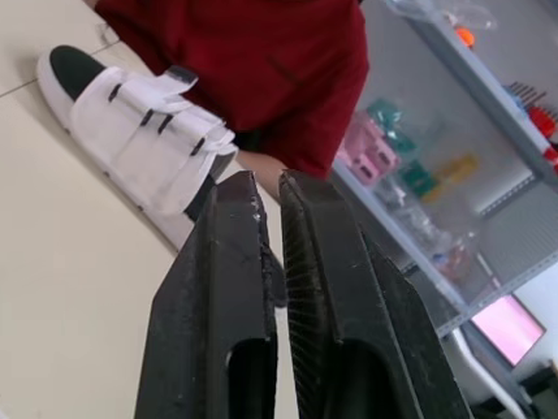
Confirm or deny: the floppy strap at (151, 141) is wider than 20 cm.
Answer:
no
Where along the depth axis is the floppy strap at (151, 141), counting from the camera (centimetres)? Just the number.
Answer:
35.4
